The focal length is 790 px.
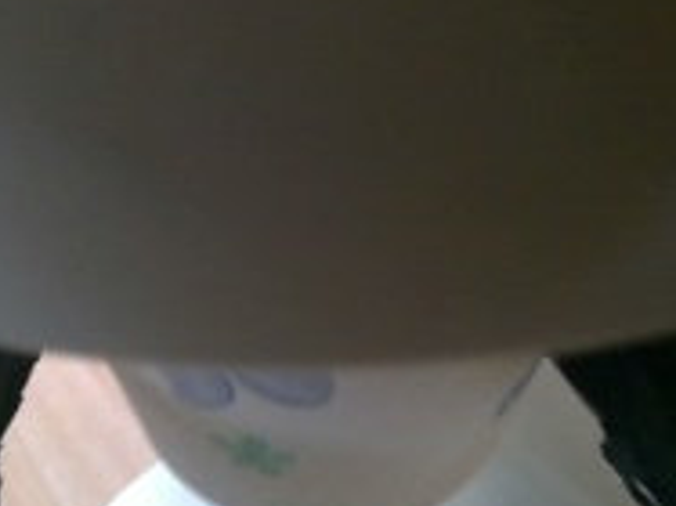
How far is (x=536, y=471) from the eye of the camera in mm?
171

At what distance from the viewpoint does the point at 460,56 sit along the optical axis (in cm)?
4.1

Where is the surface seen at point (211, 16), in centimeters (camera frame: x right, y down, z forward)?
(-0.6, -1.2, 3.8)

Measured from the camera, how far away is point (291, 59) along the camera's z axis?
4.0 cm

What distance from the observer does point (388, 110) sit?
43mm

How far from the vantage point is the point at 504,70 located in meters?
0.042

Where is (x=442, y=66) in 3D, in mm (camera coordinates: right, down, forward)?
(5, -10, 42)

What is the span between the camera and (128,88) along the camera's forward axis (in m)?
0.041

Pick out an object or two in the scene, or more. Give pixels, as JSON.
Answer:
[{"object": "lowest cup", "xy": [330, 449]}]

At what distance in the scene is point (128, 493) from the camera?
0.627 feet

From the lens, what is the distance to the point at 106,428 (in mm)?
215
